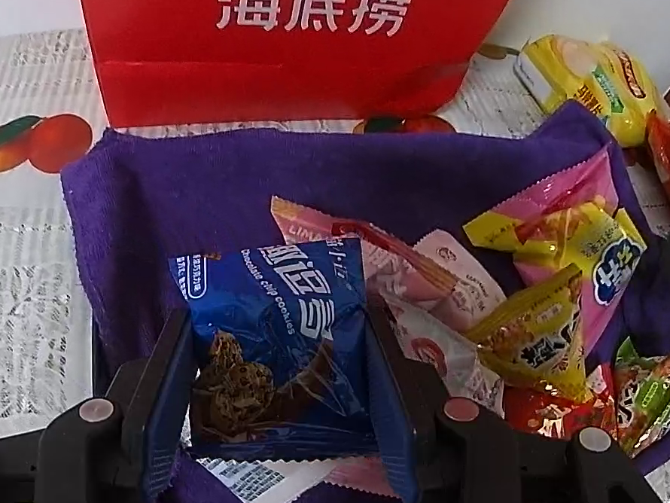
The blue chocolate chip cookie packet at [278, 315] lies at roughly 107 mm from the camera.
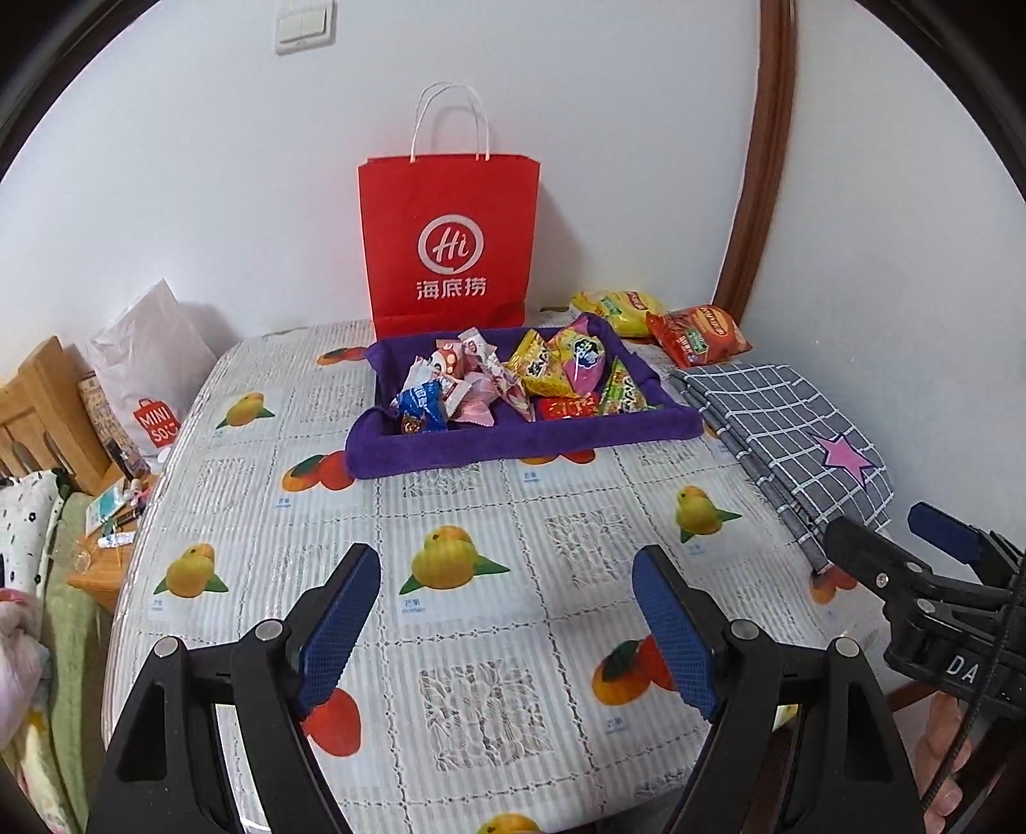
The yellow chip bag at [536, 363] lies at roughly 429 mm from the camera.
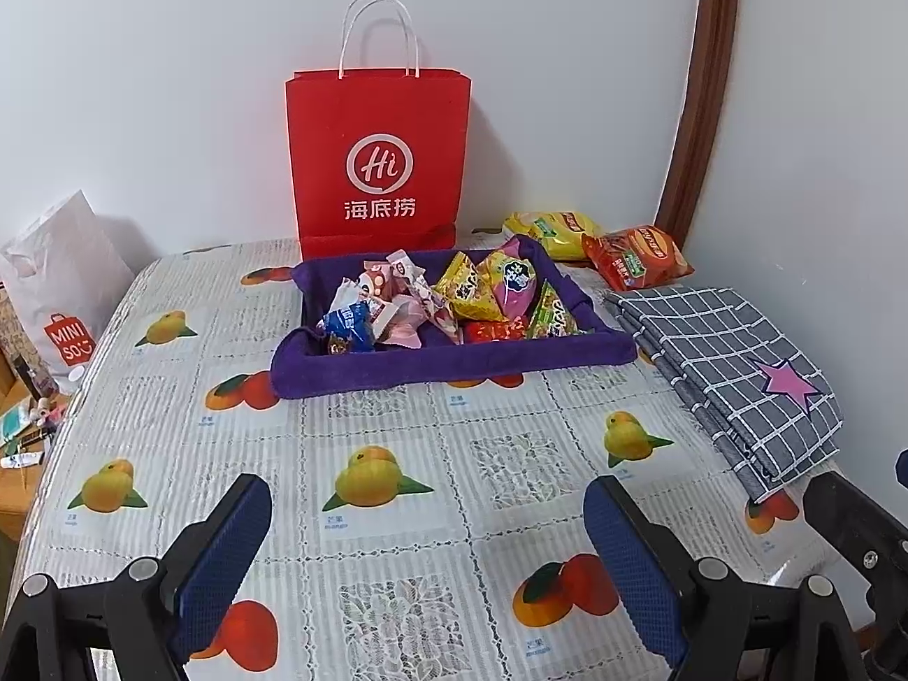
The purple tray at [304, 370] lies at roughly 393 mm from the camera.
